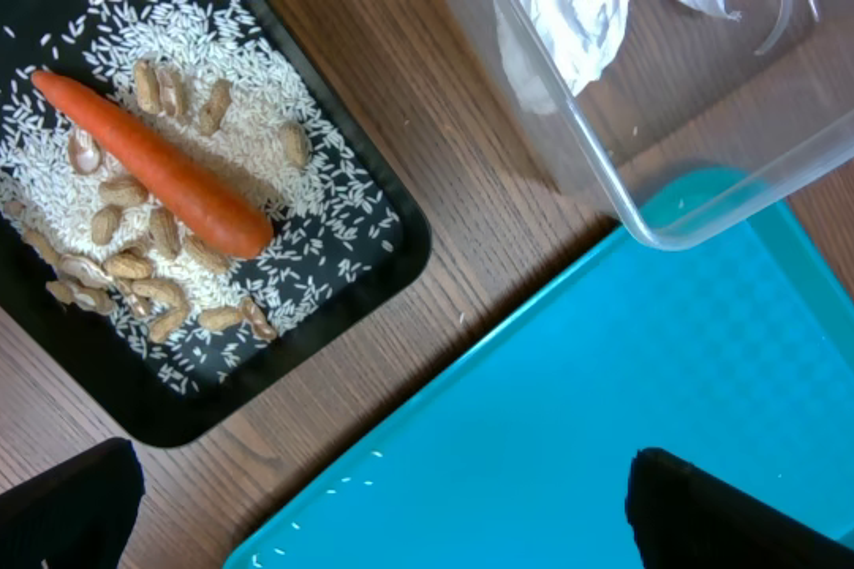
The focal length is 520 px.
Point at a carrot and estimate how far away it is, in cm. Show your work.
Pixel: (214, 211)
Edges: (50, 73), (260, 251)
Size in pixels = sqrt((260 - 50)^2 + (251 - 73)^2) = 275 px
True size: about 13.1 cm
Depth = focal length * true size / size in pixels = 520 * 13.1 / 275 = 24.8 cm
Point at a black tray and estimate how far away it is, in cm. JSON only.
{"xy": [165, 418], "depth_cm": 28.4}
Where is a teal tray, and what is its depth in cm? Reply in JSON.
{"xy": [698, 353], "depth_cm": 31.0}
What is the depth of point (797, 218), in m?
0.295
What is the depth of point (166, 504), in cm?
32.0
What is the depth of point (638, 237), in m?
0.191
